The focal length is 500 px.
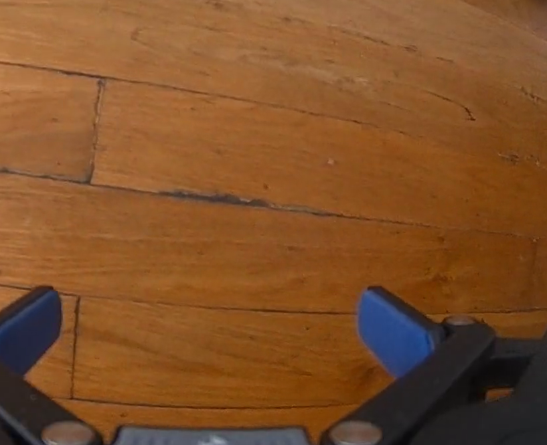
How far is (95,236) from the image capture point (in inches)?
10.41

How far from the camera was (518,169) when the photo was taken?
0.387 metres

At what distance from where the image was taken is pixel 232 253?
293 millimetres

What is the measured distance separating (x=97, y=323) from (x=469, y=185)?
288mm

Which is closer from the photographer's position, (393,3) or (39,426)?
(39,426)

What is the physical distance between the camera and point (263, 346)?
0.300 metres

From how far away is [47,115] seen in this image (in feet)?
0.835

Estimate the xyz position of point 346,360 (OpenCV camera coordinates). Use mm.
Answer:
(51, 94, 321)

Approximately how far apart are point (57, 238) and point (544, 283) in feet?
1.329

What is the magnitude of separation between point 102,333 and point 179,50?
0.586 ft

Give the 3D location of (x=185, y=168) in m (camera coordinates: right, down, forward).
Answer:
(-0.052, -0.032, 0.284)

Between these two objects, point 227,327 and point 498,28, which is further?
point 498,28

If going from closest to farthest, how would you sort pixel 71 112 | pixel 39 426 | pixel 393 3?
pixel 39 426 < pixel 71 112 < pixel 393 3

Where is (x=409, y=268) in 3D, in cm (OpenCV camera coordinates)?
(9.9, 3.4, 34.1)

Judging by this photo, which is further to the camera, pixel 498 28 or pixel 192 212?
pixel 498 28

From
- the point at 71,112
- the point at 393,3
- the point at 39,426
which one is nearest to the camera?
the point at 39,426

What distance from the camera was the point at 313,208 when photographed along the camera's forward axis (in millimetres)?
313

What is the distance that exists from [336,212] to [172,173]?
11.0 centimetres

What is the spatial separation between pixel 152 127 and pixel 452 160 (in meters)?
0.226

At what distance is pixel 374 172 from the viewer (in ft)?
1.083

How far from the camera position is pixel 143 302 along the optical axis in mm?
274

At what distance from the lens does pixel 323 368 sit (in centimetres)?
31.5

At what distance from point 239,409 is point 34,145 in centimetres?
20.5
